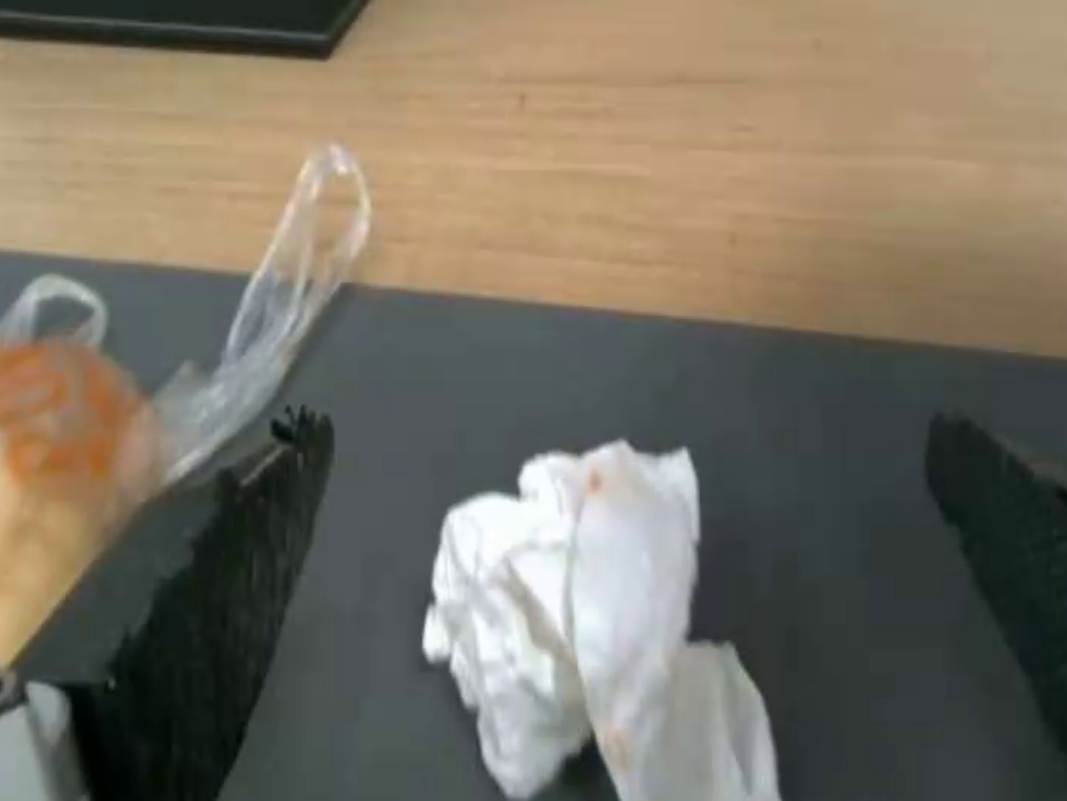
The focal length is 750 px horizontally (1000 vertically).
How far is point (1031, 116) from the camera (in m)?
0.29
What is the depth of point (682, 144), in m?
0.28
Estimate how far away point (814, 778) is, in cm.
14.5
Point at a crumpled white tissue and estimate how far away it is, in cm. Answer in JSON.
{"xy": [608, 655], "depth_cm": 12.0}
